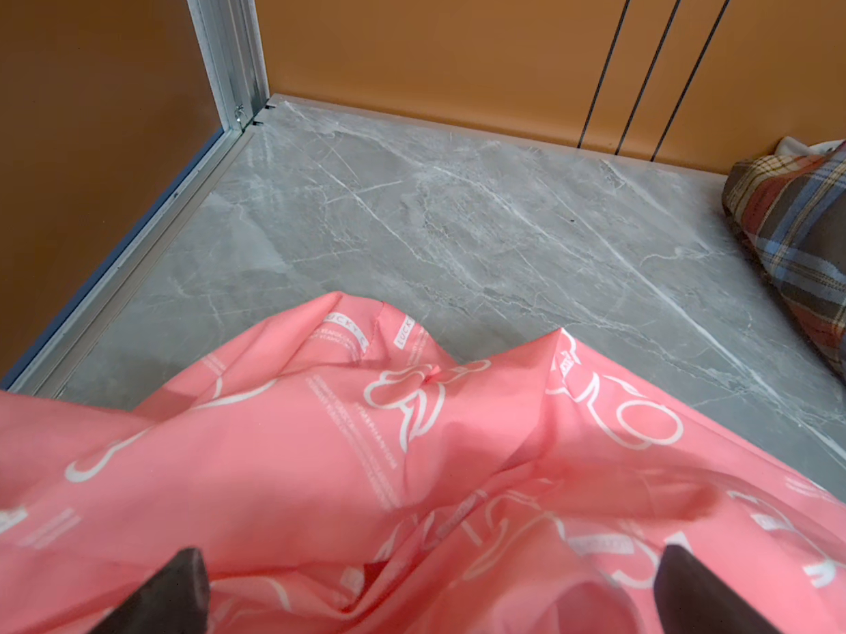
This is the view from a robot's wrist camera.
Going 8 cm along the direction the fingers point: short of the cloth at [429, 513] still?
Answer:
No.
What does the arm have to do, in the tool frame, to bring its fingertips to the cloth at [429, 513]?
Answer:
Left: 0.2 cm, down: 4.6 cm, forward: 5.5 cm.
